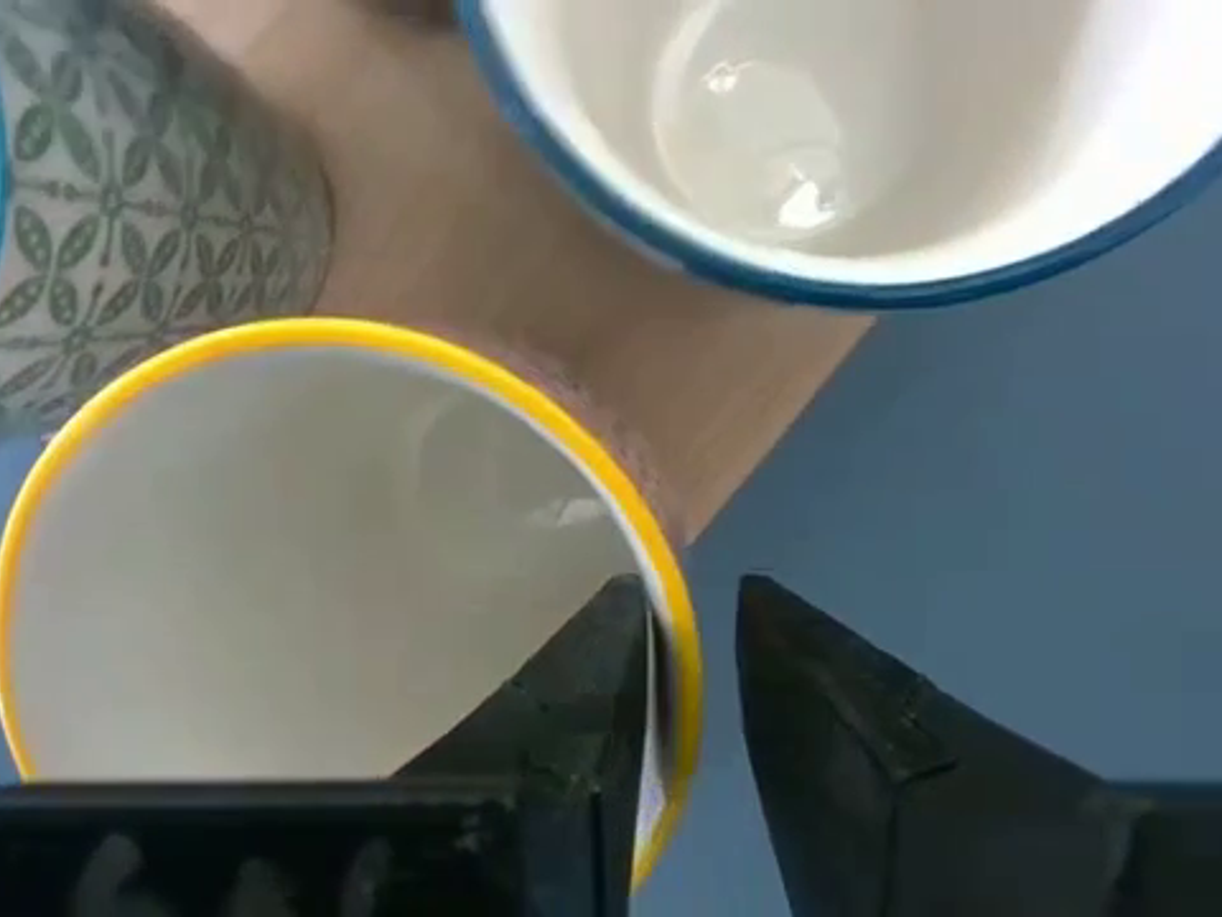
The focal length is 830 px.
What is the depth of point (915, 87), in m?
0.180
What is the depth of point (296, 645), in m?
0.146
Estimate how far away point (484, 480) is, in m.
0.175
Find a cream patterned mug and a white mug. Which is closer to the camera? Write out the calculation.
Cream patterned mug: pixel (70, 212), depth ~ 10.1 cm
White mug: pixel (324, 518), depth ~ 15.1 cm
Depths: 10.1 < 15.1
Closer: cream patterned mug
